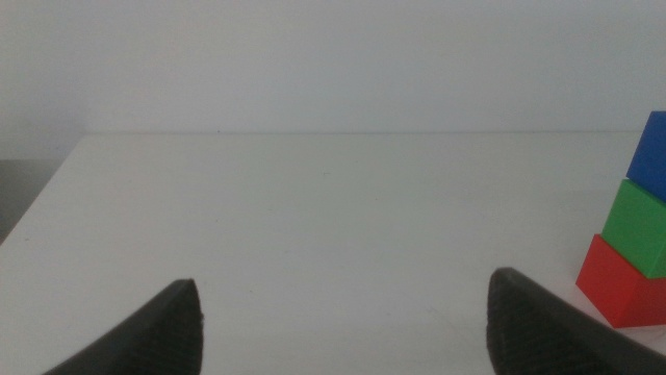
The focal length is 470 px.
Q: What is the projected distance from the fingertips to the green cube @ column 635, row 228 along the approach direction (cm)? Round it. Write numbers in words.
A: seventeen centimetres
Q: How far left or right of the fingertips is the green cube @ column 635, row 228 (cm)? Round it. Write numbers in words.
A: right by nineteen centimetres
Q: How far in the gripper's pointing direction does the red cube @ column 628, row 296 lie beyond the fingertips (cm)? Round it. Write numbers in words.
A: sixteen centimetres
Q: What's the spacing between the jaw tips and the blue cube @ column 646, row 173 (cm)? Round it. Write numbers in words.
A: twenty-seven centimetres
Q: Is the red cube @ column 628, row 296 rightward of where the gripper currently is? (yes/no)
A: yes
